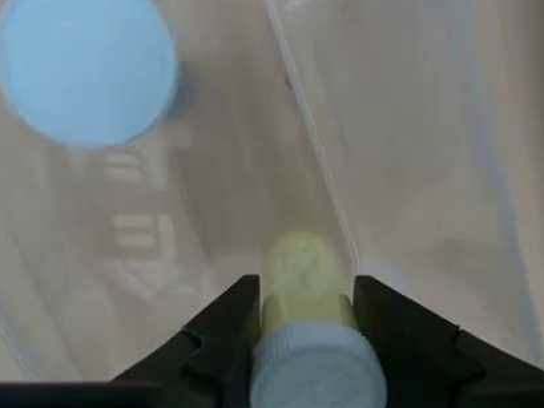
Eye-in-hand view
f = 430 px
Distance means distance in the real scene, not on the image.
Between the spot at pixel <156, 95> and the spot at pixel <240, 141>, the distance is 5.3 centimetres.
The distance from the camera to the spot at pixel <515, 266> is 15.3 centimetres.
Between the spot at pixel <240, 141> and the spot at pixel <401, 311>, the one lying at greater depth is the spot at pixel <240, 141>.
